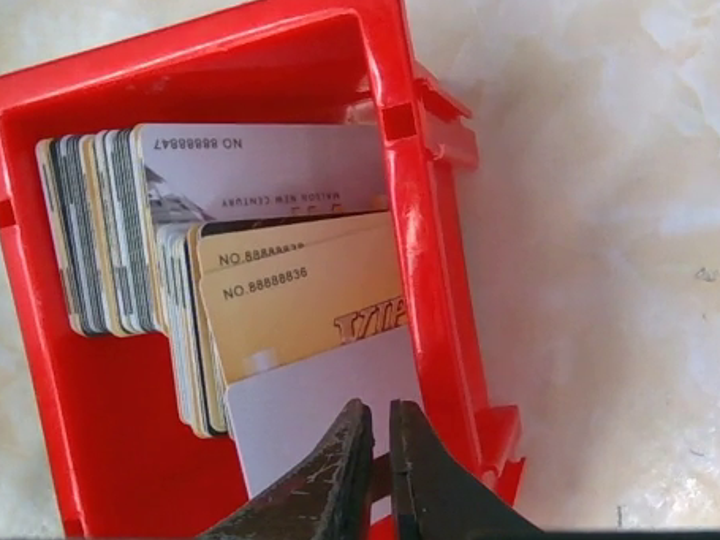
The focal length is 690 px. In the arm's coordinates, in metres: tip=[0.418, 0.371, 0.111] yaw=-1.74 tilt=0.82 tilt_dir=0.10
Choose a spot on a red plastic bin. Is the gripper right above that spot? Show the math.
Red plastic bin: at (304, 54)
Going straight down, the gripper lands at: (455, 355)
Error right in the image: about -0.026 m
Error up in the image: about 0.083 m
Image right, in the arm's axes = (cos(yaw), sin(yaw)) = (cos(-1.74), sin(-1.74)) = (-0.168, -0.986)
Image up, in the arm's axes = (-sin(yaw), cos(yaw)) = (0.986, -0.168)
Move = error right * image right + error up * image up = -0.026 * (-0.168, -0.986) + 0.083 * (0.986, -0.168) = (0.086, 0.012) m
New position = tip + move = (0.418, 0.371) + (0.086, 0.012) = (0.504, 0.383) m
Length of the move = sqrt(0.086^2 + 0.012^2) = 0.087 m
Lined up (within 0.02 m)? 0.087 >= 0.02, so no
